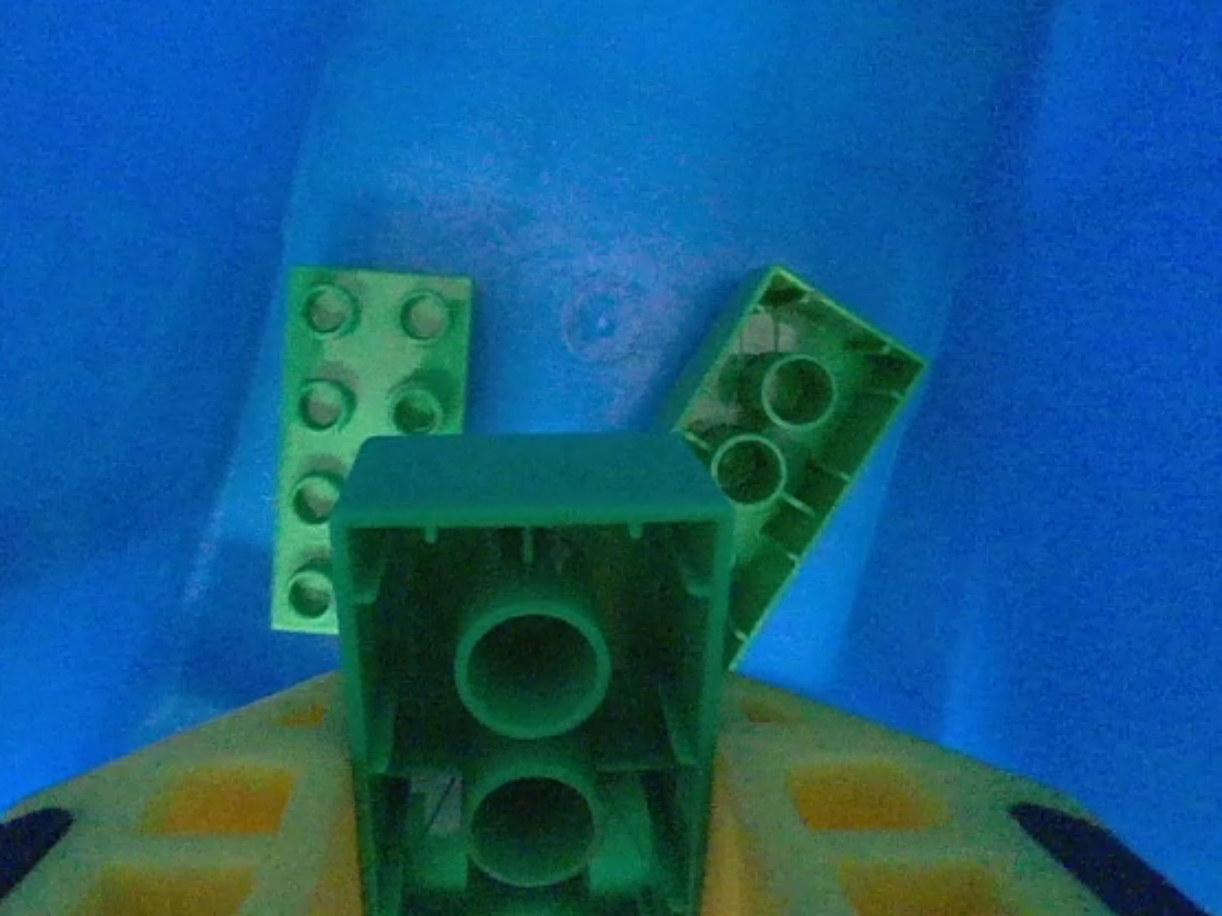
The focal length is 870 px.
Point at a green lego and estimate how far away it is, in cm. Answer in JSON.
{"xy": [533, 580], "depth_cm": 7.6}
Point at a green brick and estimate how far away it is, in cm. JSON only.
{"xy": [793, 386], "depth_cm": 15.3}
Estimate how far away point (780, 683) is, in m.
0.169
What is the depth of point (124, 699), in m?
0.146
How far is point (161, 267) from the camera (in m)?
0.116
